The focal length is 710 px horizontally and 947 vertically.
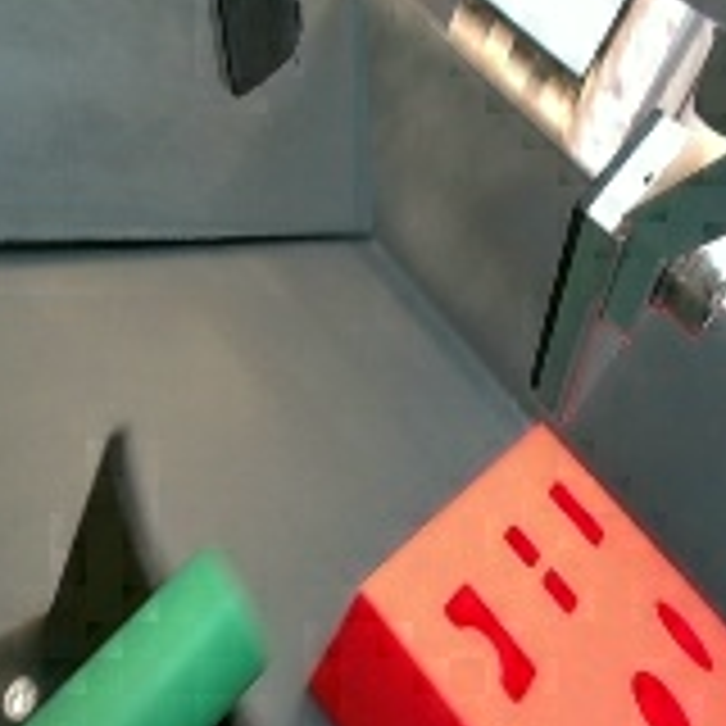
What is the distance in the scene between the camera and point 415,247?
64.0cm

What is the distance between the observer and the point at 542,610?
1.120 ft

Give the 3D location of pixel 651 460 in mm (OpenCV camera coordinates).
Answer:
(224, 57, 551)

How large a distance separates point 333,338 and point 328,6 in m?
0.252

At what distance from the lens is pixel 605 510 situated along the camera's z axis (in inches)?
17.44

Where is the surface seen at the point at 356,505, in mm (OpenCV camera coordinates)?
(-4, 60, 403)

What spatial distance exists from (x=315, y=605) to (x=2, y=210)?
224mm

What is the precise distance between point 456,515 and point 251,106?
0.989 ft

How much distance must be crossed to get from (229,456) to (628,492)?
1.107 feet

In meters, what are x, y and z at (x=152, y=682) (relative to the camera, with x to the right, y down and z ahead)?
(-0.054, 0.061, 0.182)

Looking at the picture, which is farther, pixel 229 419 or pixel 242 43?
pixel 229 419

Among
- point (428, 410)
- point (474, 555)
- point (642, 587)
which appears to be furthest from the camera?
point (428, 410)

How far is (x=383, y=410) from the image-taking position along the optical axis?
480 millimetres

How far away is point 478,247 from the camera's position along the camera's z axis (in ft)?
2.018

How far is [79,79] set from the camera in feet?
1.349

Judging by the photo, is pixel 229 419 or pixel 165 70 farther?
pixel 165 70

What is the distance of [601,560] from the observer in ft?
1.313

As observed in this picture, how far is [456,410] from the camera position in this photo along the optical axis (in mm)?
535

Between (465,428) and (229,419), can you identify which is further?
(465,428)

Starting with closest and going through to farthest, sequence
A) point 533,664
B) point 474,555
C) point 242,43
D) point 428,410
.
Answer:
point 242,43
point 533,664
point 474,555
point 428,410

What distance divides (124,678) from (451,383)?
403mm

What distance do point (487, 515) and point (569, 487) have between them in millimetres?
91

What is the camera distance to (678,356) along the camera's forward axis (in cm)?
54.6
